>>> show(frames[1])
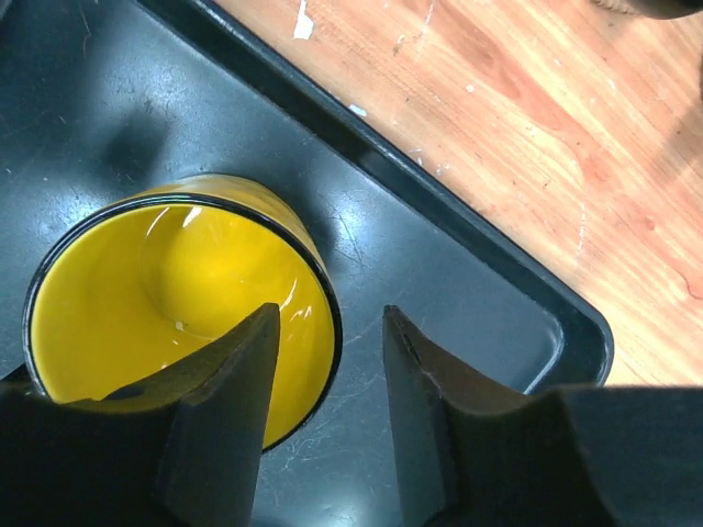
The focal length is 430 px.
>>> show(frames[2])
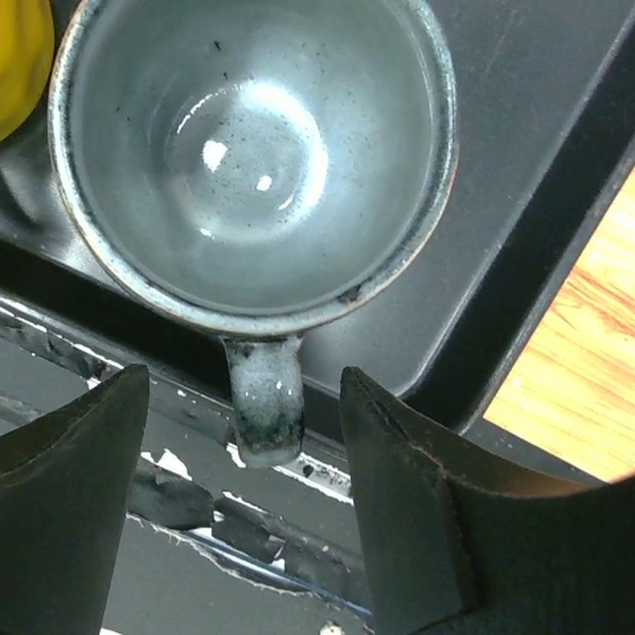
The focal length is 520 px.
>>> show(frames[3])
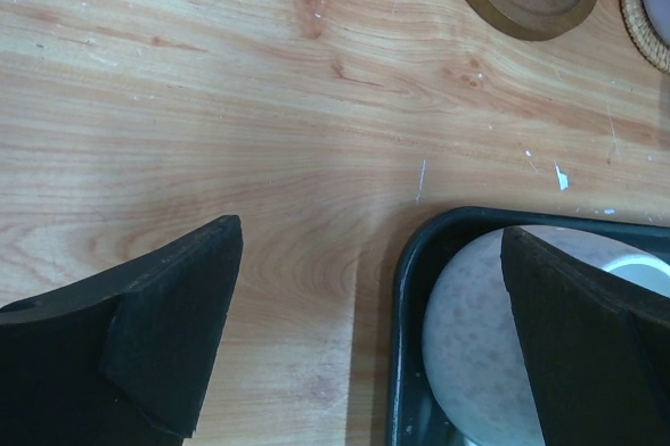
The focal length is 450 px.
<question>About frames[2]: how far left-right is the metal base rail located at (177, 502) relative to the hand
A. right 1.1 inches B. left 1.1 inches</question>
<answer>B</answer>
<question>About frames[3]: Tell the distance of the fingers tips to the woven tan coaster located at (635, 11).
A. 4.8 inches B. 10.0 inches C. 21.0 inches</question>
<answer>B</answer>
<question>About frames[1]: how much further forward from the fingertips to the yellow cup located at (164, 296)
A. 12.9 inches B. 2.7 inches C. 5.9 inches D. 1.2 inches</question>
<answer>D</answer>
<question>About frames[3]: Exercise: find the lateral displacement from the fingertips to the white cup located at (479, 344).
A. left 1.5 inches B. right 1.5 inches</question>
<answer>B</answer>
